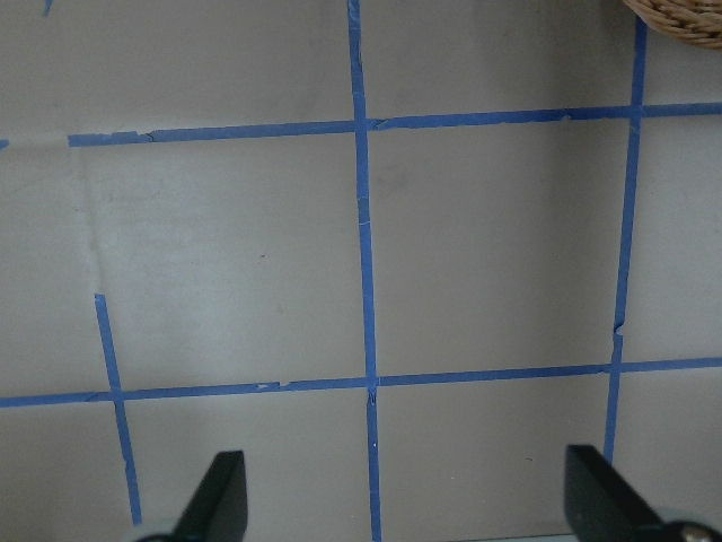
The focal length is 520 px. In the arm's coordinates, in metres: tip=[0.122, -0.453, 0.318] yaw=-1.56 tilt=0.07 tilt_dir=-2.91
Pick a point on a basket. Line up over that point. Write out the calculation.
Basket: at (693, 22)
Going straight down, the gripper lands at: (371, 269)
Error right in the picture ≈ 0.225 m
Error up in the picture ≈ 0.185 m
Picture right, in the arm's axes = (cos(yaw), sin(yaw)) = (cos(-1.56), sin(-1.56)) = (0.011, -1.000)
Picture up, in the arm's axes = (-sin(yaw), cos(yaw)) = (1.000, 0.011)
Move = error right · picture right + error up · picture up = 0.225 · (0.011, -1.000) + 0.185 · (1.000, 0.011) = (0.187, -0.223) m
Goal = tip + move = (0.122, -0.453) + (0.187, -0.223) = (0.309, -0.676) m
Distance to move = √(0.187² + (-0.223)²) = 0.291 m
Lined up before the move (within 0.02 m)? 0.291 ≥ 0.02, so no
